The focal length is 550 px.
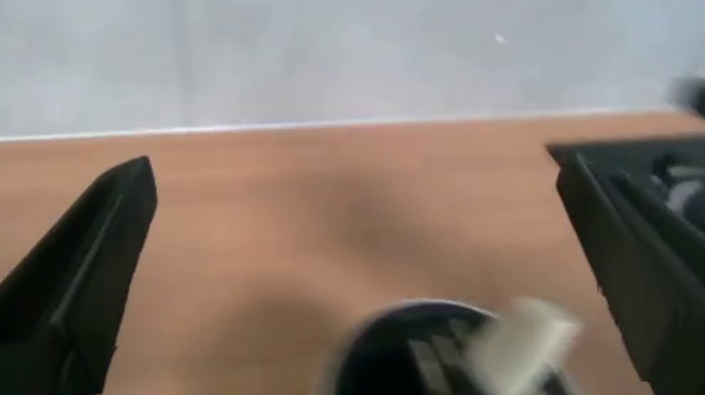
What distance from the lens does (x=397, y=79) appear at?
0.800 m

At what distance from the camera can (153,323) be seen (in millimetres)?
514

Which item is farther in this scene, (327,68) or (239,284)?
(327,68)

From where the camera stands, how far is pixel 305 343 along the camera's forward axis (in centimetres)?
52.8

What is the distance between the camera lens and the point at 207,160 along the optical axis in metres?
0.700

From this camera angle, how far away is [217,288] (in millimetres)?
558

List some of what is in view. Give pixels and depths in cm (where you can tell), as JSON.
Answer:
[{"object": "holder", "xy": [364, 394], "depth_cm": 28.6}, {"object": "utensil handle", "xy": [524, 352]}]

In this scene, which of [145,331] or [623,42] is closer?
[145,331]

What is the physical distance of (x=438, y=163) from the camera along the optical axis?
2.569 ft

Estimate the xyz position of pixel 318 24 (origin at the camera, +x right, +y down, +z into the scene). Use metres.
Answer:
(-0.044, -0.222, 0.700)

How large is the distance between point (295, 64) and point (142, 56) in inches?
7.74

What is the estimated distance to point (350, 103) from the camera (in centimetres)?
80.8

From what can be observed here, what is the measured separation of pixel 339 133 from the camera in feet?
2.590

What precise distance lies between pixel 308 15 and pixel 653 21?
21.45 inches

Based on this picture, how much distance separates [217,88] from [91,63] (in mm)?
161

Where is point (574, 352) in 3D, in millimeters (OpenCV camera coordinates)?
(232, 162, 584)

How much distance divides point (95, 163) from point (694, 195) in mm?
808

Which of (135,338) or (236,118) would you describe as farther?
(236,118)
